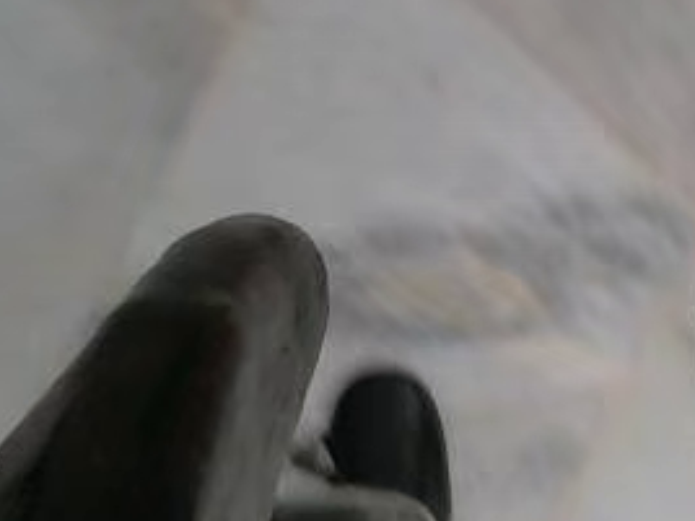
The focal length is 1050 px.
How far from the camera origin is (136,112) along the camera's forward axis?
685 millimetres

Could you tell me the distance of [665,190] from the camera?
2.100 feet

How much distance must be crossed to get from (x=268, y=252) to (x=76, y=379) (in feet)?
0.09

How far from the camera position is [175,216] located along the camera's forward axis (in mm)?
677

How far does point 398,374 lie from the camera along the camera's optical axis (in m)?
0.54

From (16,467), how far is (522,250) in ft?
1.96

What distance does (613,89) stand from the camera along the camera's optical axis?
64.7 cm

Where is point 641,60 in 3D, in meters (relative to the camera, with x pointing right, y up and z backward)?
(0.186, 0.126, -0.646)

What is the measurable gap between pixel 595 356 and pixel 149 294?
1.932ft

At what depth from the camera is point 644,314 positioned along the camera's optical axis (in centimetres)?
63.8

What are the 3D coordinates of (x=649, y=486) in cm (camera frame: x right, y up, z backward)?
(18.4, -13.8, -63.3)

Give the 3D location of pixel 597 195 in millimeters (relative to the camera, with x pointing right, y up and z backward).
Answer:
(156, 40, -645)

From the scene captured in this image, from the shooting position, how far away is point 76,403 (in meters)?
0.07

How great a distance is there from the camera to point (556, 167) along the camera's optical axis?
2.128ft

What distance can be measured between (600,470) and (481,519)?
0.08 meters

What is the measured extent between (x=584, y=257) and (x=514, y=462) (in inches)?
5.24

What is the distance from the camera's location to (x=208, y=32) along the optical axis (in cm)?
68.0

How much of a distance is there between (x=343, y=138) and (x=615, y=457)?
0.26 m
